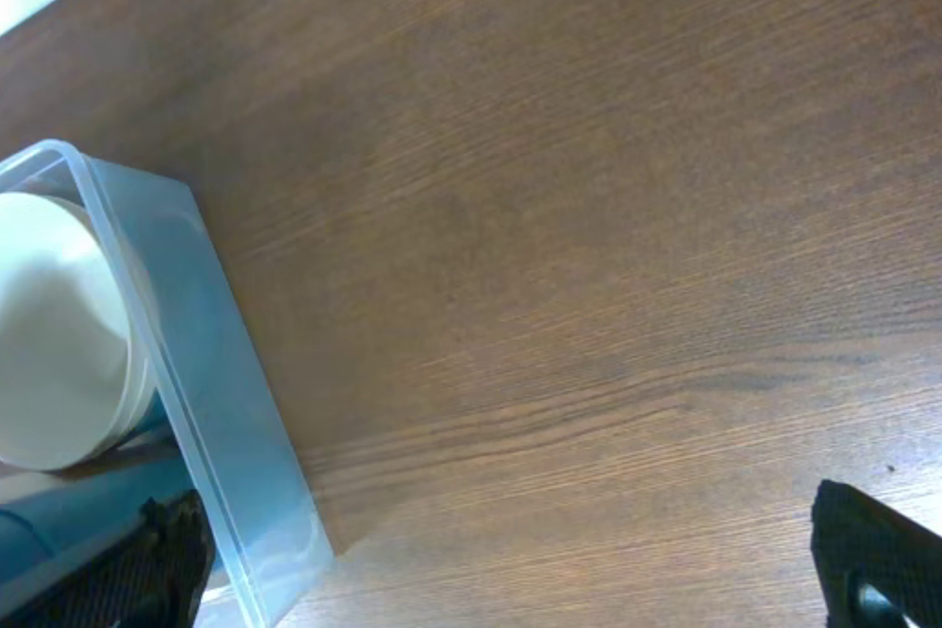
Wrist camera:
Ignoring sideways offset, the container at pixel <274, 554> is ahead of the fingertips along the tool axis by 18.8 centimeters.
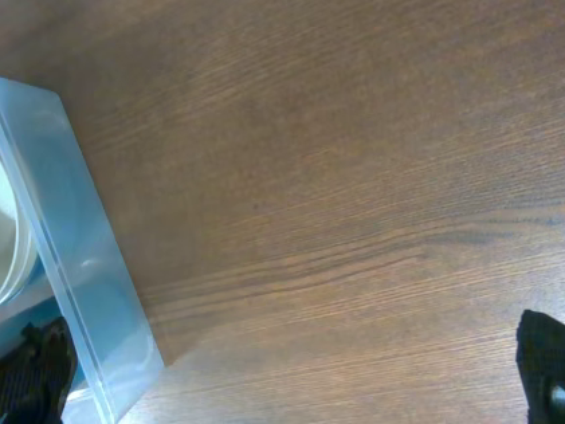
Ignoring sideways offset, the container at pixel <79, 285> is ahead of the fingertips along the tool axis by 20.4 centimeters.
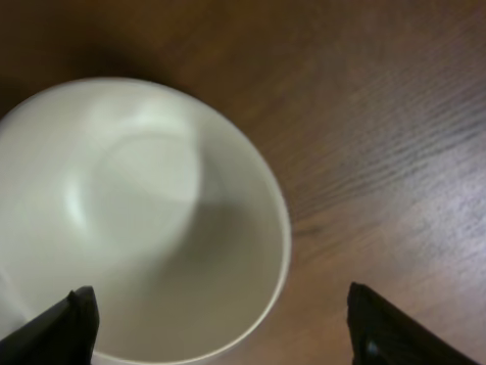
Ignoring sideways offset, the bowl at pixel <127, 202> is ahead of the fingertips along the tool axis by 13.8 centimeters.
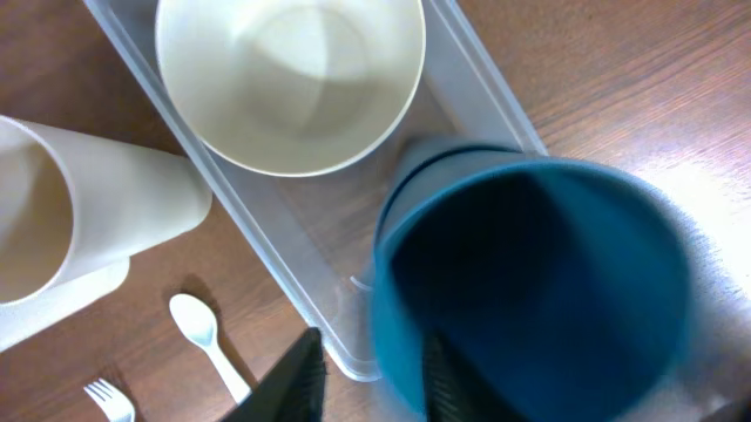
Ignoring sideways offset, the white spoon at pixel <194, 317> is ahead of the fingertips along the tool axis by 19.5 centimeters.
